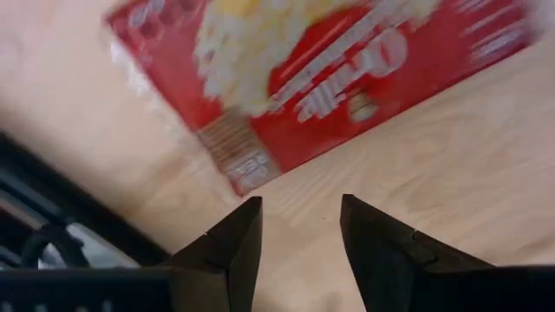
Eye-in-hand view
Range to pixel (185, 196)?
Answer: 0.172 meters
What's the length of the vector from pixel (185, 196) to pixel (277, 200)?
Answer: 0.057 meters
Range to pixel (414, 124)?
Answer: 0.149 meters
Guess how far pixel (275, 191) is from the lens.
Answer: 0.169 meters
